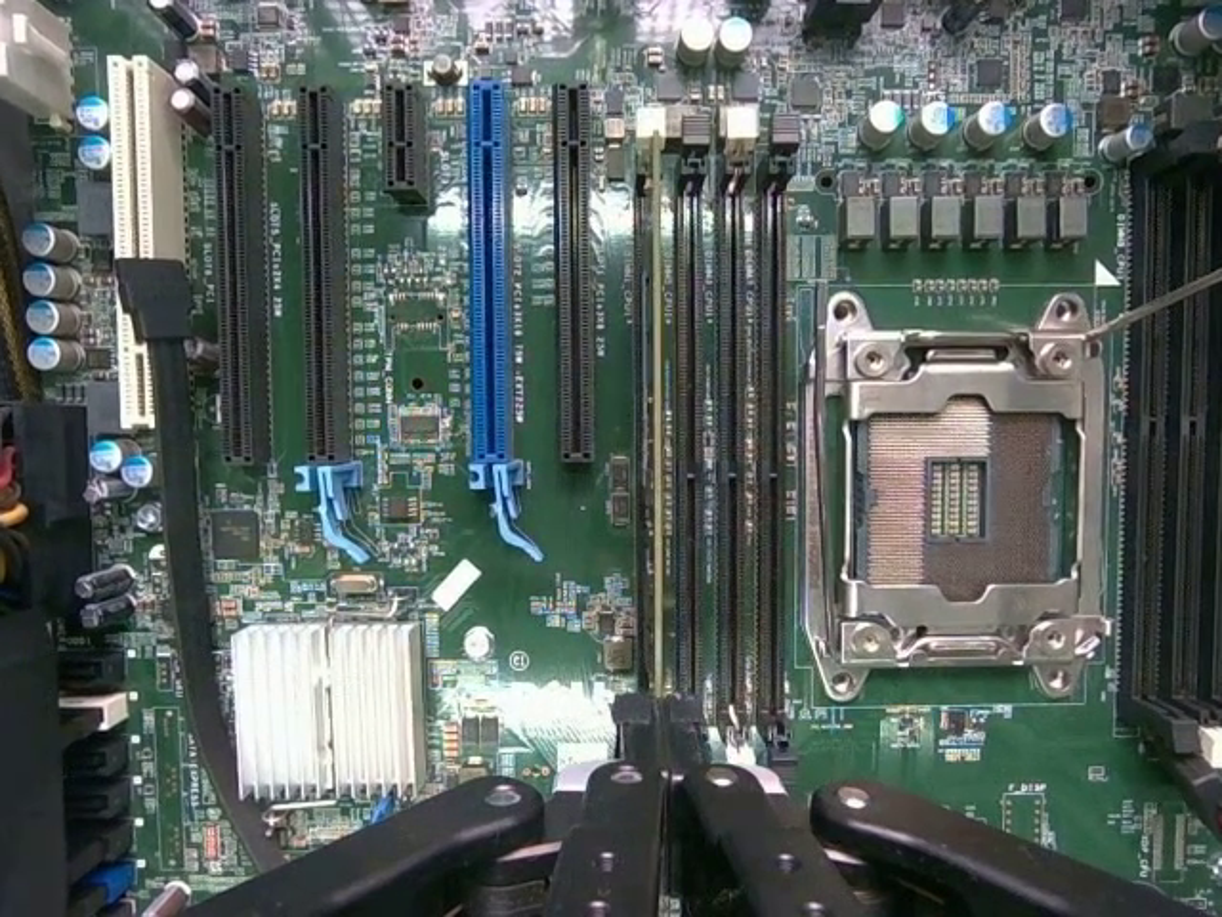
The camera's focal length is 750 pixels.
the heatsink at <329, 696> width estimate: 1.8 inches
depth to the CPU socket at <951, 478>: 7.5 inches
